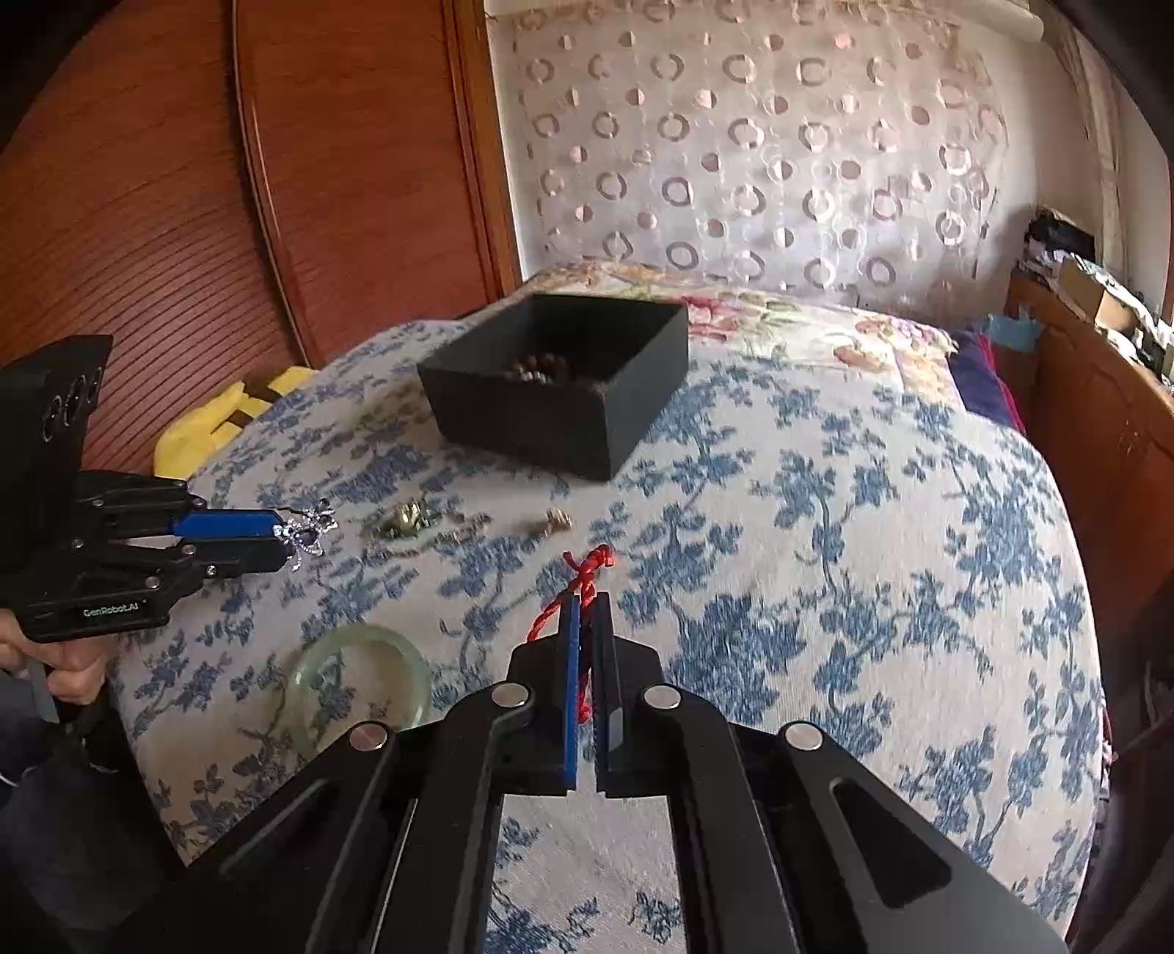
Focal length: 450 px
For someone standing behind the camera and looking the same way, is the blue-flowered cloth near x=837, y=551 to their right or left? Right
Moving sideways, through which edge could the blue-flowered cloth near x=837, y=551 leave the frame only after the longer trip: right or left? Left
